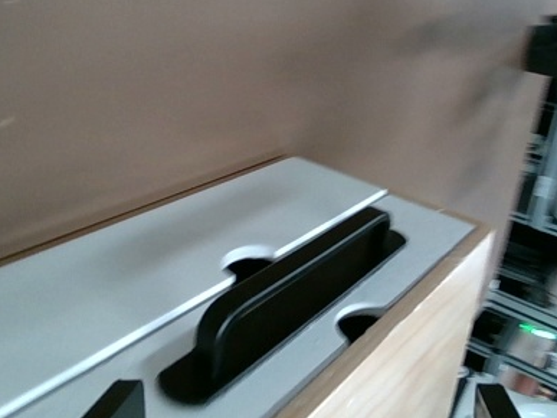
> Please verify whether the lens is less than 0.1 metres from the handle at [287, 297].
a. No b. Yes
a.
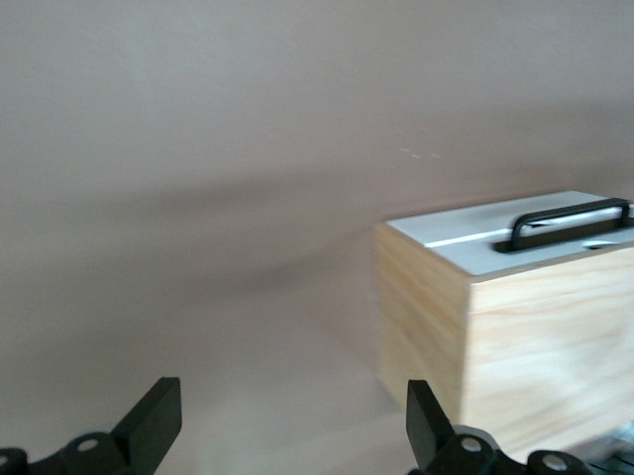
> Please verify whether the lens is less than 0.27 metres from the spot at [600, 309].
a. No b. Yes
a.
